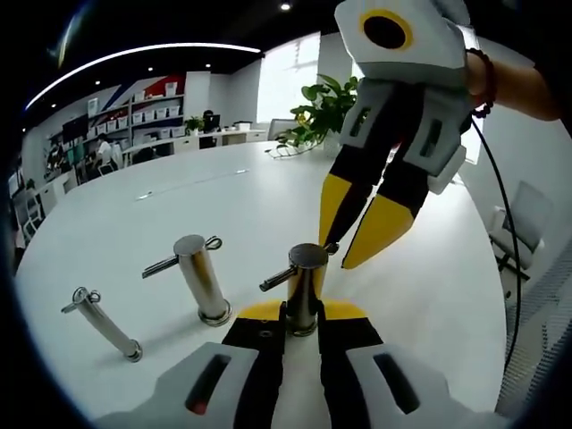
Operator: Find the distance between the spot at pixel x=208, y=197 and the cotter seen at x=275, y=281. In centimetres, please.
Robot: Around 27.9 cm
Operator: Find the distance between the spot at pixel x=147, y=141 and the spot at pixel x=428, y=295. In centimetres, please.
Robot: Around 523.1 cm
Operator: Find the distance between the spot at pixel x=247, y=320 and the spot at pixel x=230, y=176. In centimetres, please.
Robot: Around 39.5 cm
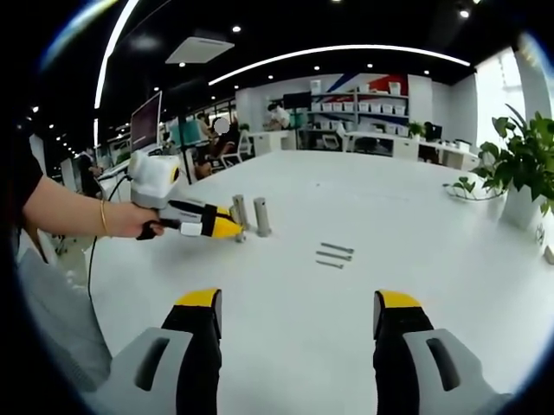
Operator: Find the distance between the spot at pixel x=283, y=316 and the cotter pins seen at x=333, y=255. In centimetres, please.
Robot: Around 11.8 cm
Operator: Find the distance between the spot at pixel x=345, y=106 and the spot at pixel x=334, y=124. In centimetres, please.
Robot: Around 63.9 cm
Operator: Find the distance between the spot at pixel x=275, y=89 and the spot at pixel x=193, y=169. In centimetres, please.
Robot: Around 456.9 cm
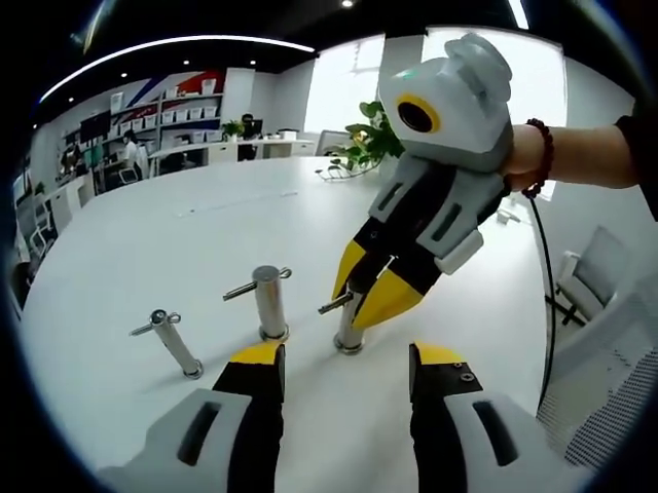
Operator: Find the distance between the spot at pixel x=345, y=373 and the spot at pixel x=200, y=292. In centimetres, please.
Robot: Around 16.5 cm
Operator: Find the distance between the spot at pixel x=396, y=183 and the spot at pixel x=331, y=409. In centimetres, please.
Robot: Around 16.7 cm
Operator: Find the distance between the spot at pixel x=273, y=231 and the spot at pixel x=319, y=368. In centimetres, please.
Robot: Around 23.4 cm
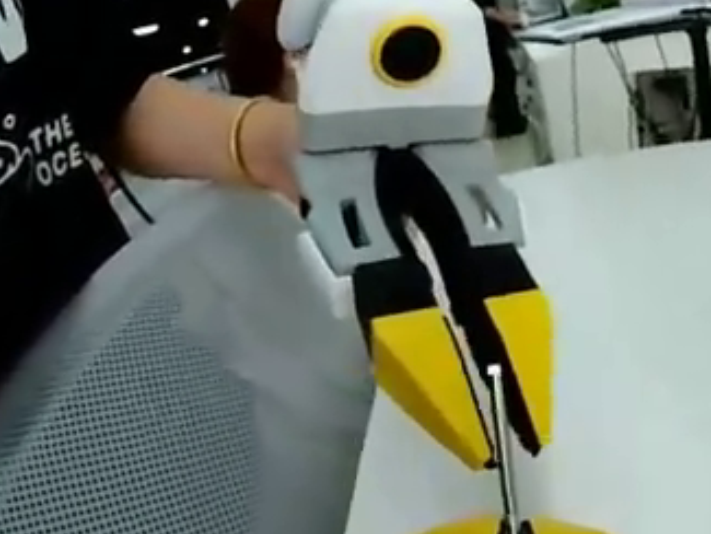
Operator: Find the distance between the spot at pixel x=340, y=517 and the spot at pixel x=217, y=388. In centimetres, please.
Robot: Around 11.1 cm
Operator: Find the distance between the spot at pixel x=633, y=110 and the spot at pixel x=475, y=209. In centimetres, please.
Robot: Around 197.2 cm
Operator: Find the distance between the spot at pixel x=307, y=484 and the spot at pixel x=464, y=476. In centimetres, please.
Robot: Around 11.3 cm
